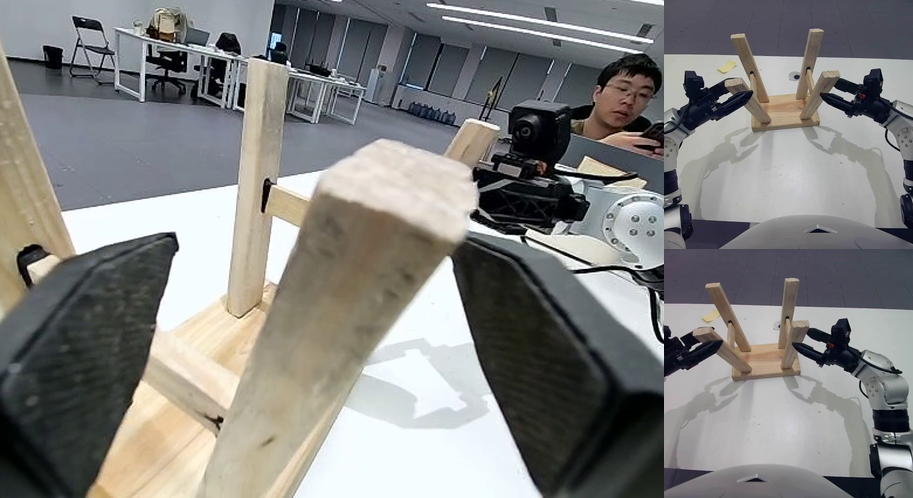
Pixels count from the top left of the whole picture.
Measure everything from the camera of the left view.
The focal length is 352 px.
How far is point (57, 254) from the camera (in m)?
0.141
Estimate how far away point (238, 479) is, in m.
0.156
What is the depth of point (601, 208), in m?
0.345
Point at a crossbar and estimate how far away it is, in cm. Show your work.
Location: (292, 205)
Edge pixels: (280, 218), (291, 190)
Size in pixels = sqrt((291 - 280)^2 + (218 - 190)^2) = 30 px
Real size: about 2.4 cm
Distance from the camera = focal length * real size / size in pixels = 352 * 2.4 / 30 = 28.2 cm
